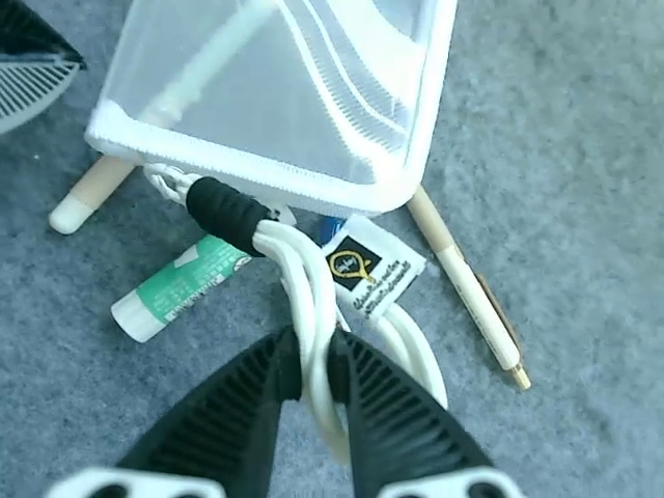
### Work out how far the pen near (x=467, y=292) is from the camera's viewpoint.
approx. 22 cm

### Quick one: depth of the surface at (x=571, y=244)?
approx. 24 cm

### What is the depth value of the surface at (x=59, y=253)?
approx. 20 cm

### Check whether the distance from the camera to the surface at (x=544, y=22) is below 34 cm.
yes

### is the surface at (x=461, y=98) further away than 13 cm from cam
yes

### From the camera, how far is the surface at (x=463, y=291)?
approx. 22 cm

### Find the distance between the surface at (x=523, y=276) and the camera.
approx. 23 cm

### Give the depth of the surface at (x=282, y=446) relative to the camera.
approx. 21 cm

